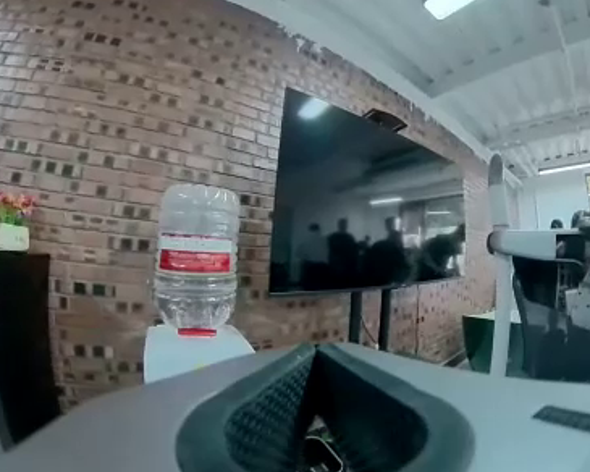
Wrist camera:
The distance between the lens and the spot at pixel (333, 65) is 1444 millimeters.
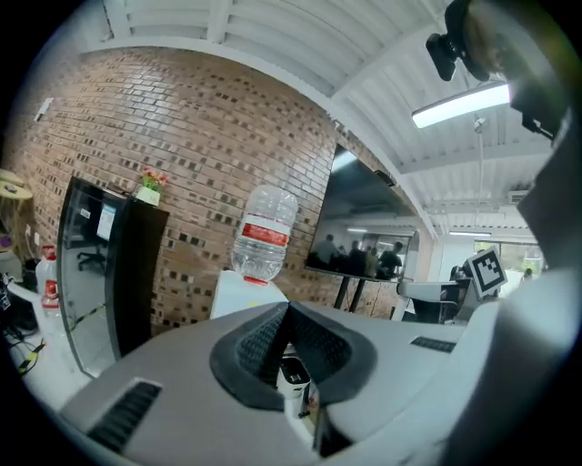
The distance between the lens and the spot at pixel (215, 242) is 804 millimeters.
